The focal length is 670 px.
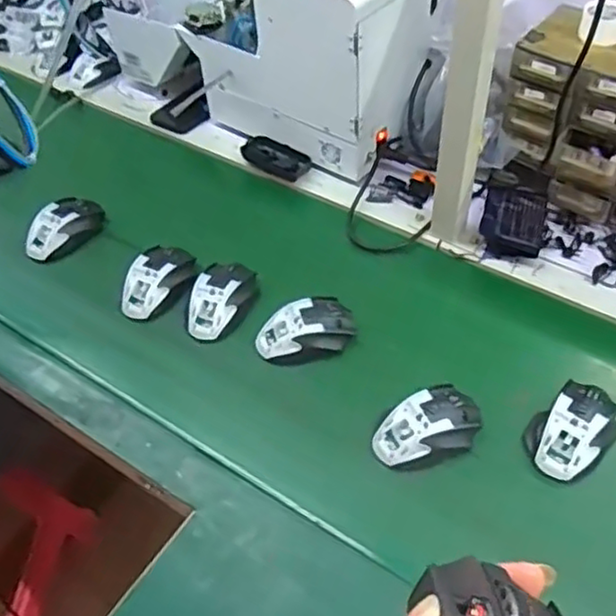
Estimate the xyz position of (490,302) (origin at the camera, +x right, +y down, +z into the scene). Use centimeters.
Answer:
(23.6, -0.7, 86.0)

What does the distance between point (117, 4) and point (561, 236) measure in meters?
1.070

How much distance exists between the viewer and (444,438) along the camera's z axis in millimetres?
691

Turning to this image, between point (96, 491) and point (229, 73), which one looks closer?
point (229, 73)

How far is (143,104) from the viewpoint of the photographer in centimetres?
116.6

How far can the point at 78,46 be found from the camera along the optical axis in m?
1.224

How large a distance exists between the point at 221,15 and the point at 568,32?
1.656ft

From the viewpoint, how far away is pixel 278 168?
100.5 cm

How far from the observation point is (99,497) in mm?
1489

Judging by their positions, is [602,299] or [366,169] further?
[366,169]

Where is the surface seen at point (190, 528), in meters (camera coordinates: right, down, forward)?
(-0.113, 0.213, 0.662)

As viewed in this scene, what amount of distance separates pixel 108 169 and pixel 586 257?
0.763m

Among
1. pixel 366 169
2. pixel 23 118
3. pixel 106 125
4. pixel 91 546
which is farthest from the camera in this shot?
pixel 91 546

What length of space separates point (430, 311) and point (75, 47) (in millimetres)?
827

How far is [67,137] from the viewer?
1164 mm

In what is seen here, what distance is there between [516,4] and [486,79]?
0.849 feet

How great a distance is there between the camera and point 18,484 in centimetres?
133.0

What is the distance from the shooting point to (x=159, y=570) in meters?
0.641

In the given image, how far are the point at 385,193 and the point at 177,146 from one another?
0.374 meters

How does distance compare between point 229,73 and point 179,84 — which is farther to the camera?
point 179,84

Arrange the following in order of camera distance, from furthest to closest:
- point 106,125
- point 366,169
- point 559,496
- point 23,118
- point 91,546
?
point 91,546 → point 106,125 → point 366,169 → point 23,118 → point 559,496

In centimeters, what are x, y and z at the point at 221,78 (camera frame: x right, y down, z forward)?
(-13.1, -34.6, 101.0)

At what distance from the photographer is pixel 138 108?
1165 mm
